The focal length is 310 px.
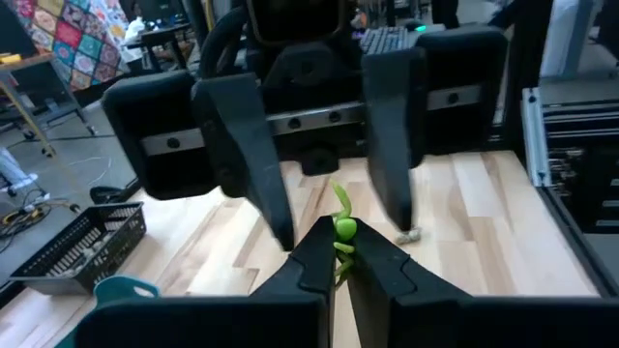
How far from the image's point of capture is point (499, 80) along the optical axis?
0.485ft

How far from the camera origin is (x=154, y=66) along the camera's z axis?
3.997 m

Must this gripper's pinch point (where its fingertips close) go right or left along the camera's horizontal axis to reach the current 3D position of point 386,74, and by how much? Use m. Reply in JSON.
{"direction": "right", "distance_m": 0.020}

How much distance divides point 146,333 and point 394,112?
109 millimetres

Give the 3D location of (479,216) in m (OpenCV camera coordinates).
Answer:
(0.222, 0.052, 0.414)

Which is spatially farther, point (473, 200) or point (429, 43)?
point (473, 200)

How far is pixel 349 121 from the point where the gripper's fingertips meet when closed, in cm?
6.6

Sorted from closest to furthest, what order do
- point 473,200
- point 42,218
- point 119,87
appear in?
point 119,87, point 473,200, point 42,218

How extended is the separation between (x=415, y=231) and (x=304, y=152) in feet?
0.937

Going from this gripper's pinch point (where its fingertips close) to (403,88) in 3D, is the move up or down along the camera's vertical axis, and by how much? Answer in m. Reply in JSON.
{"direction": "up", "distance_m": 0.055}

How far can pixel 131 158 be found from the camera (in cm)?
14.6

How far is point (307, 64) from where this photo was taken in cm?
15.0

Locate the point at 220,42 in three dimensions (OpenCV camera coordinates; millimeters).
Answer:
(-43, -63, 146)

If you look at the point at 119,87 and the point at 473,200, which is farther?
the point at 473,200

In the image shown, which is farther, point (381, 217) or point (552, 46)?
point (552, 46)

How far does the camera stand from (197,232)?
499 millimetres

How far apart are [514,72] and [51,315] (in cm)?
72.9

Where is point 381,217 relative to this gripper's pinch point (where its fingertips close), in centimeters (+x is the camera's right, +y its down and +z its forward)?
(8.9, 4.0, 33.9)

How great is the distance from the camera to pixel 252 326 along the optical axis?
0.035 m

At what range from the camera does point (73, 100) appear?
3.938 meters

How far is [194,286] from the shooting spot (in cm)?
40.2

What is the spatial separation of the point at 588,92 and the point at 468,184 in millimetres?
2666

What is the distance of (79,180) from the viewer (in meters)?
2.837

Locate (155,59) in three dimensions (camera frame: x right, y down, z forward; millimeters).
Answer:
(-2016, -1507, 3992)

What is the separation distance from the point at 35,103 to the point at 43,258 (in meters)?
4.418

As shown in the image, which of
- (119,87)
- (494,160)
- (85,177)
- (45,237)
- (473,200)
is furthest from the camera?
(85,177)

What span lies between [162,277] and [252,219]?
0.149m
